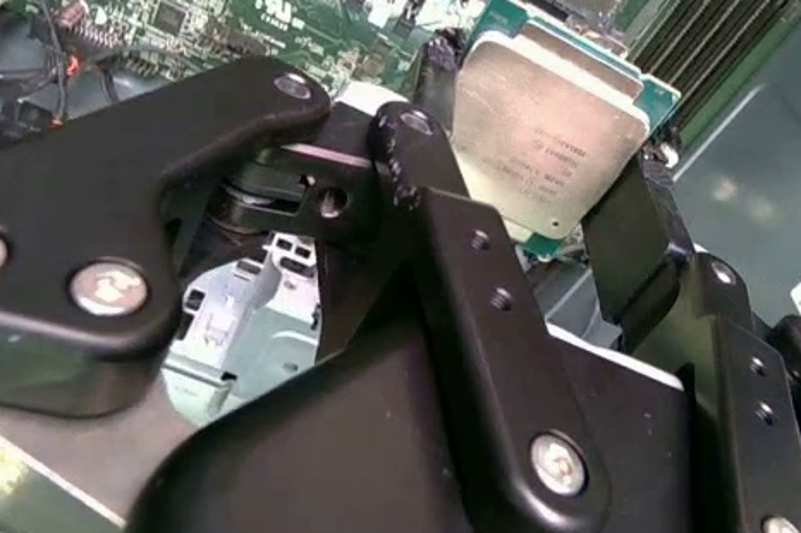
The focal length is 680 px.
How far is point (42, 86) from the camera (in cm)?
27.8
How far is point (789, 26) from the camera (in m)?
0.27
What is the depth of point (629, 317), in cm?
13.1
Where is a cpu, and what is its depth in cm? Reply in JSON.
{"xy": [542, 129], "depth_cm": 14.4}
